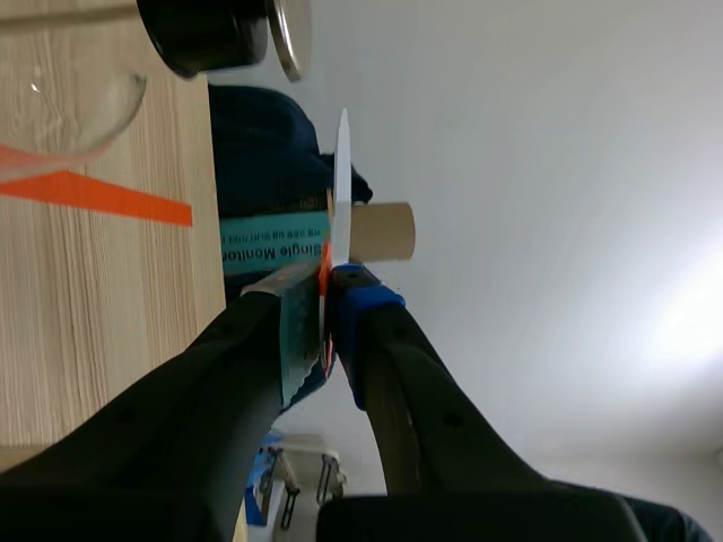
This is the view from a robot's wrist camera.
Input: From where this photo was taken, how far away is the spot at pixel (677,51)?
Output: Close to 76 centimetres.
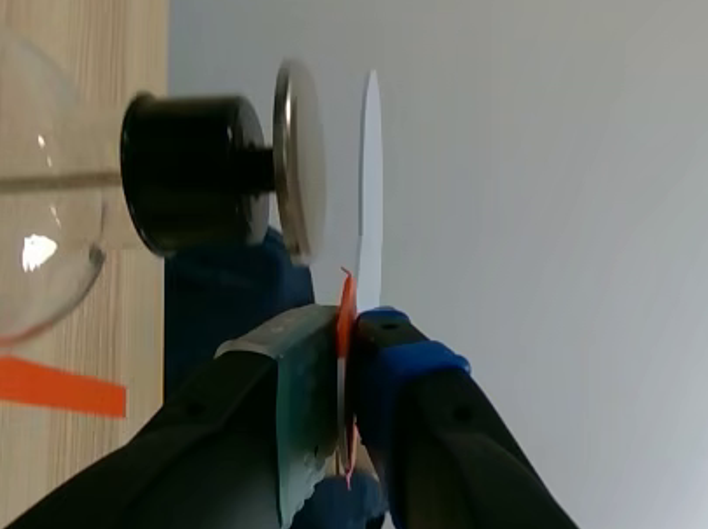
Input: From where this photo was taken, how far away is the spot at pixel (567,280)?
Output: Close to 92 centimetres.
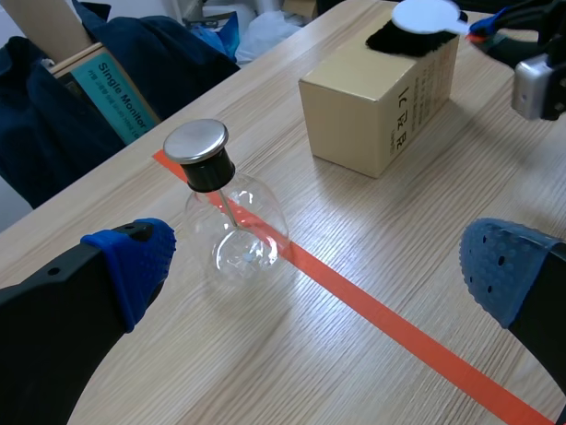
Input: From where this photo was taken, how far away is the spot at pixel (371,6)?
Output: Close to 68 centimetres.
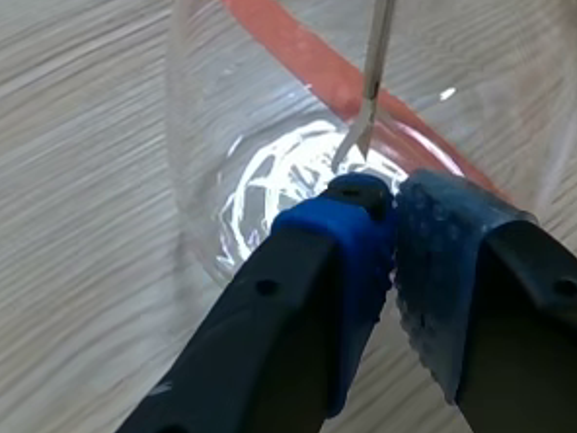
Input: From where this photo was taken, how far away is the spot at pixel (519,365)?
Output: Close to 9 centimetres.
